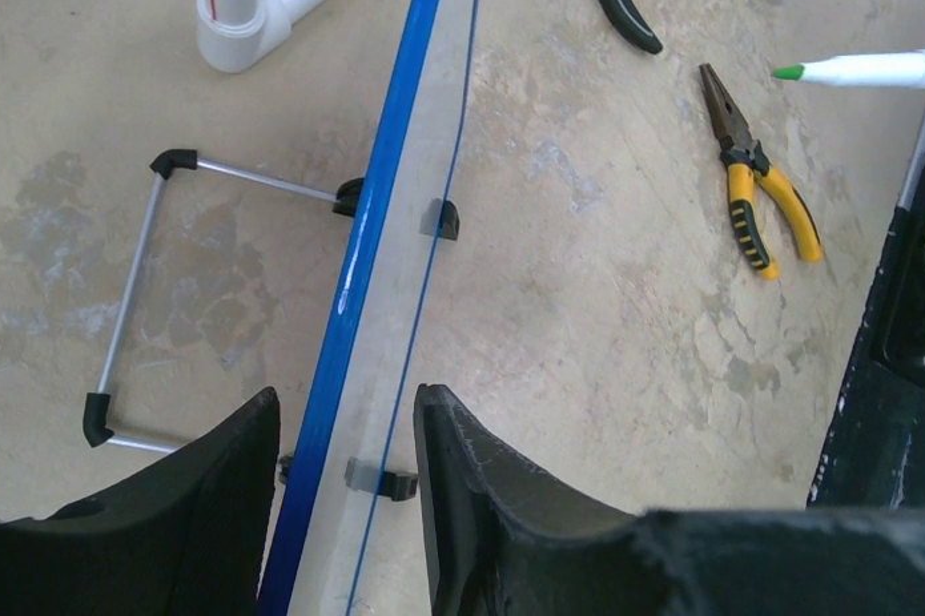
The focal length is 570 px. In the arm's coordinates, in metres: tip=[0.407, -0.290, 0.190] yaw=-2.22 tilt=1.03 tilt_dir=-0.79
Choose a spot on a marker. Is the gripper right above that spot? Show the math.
Marker: pixel (891, 69)
Spot straight below the gripper: (301, 398)
Offset right in the picture ≈ 0.131 m
Offset up in the picture ≈ 0.083 m
Picture right, in the arm's axes = (cos(yaw), sin(yaw)) = (cos(-2.22), sin(-2.22)) = (-0.605, -0.797)
Picture up, in the arm's axes = (-sin(yaw), cos(yaw)) = (0.797, -0.605)
Move = offset right * picture right + offset up * picture up = 0.131 * (-0.605, -0.797) + 0.083 * (0.797, -0.605) = (-0.013, -0.155) m
New position = tip + move = (0.407, -0.290) + (-0.013, -0.155) = (0.394, -0.445) m
Distance to move = sqrt((-0.013)^2 + (-0.155)^2) = 0.156 m
Lined up (within 0.02 m)? 0.156 >= 0.02, so no
